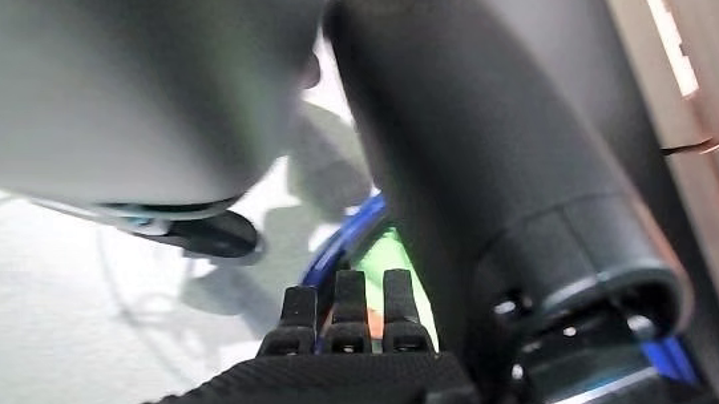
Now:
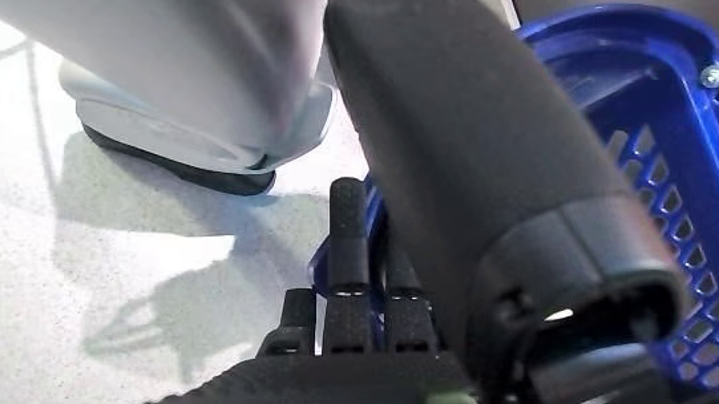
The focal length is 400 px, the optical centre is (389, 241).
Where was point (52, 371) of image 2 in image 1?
out of view
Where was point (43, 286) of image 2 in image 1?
[79, 344]
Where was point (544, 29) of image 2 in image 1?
hidden
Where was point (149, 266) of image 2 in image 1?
[161, 321]
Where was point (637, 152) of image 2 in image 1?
hidden
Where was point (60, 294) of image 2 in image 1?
[92, 349]
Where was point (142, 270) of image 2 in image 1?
[156, 325]
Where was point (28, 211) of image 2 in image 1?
[64, 286]
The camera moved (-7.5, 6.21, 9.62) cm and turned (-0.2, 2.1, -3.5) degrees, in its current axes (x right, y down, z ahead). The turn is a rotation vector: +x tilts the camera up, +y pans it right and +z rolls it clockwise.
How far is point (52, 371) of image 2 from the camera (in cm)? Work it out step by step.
In image 1: out of view, so can't triangulate
Estimated depth ≈ 42.4 cm
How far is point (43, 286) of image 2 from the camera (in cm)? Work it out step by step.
In image 1: (79, 344)
Lens distortion: small
Corrected for the turn = (79, 344) rotated by (0.2, -2.1, 3.5) degrees = (49, 325)
Shift in y = 325 − 286 = 39 px
Pixels from centre = 325 − 241 = 84 px
Depth = (focal length × move down − pixels from centre × move ahead) / shift = (400 × 6.21 − 84 × 9.62) / 39 = (2484 − 808.08) / 39 = 1675.92 / 39 = 43.0 cm
